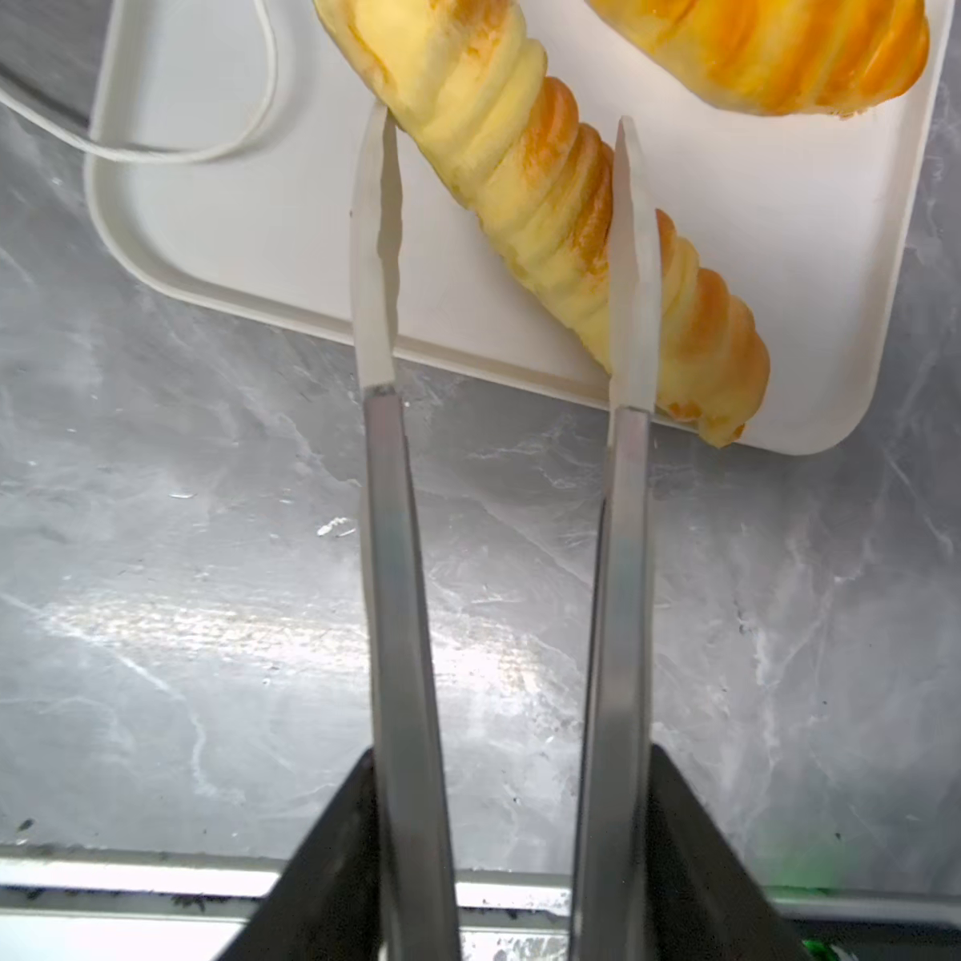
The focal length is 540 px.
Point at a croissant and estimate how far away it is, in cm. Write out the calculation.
Location: (772, 50)
Opposite edges: (651, 58), (927, 58)
Apparent size = 927 - 651 = 276 px
Physical size ≈ 10.5 cm
Depth = focal length * physical size / apparent size = 540 * 10.5 / 276 = 20.5 cm
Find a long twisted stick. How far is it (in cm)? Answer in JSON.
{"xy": [521, 166], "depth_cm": 14.1}
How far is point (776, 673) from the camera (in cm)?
24.7
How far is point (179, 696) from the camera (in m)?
0.20
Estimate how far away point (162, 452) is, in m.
0.20
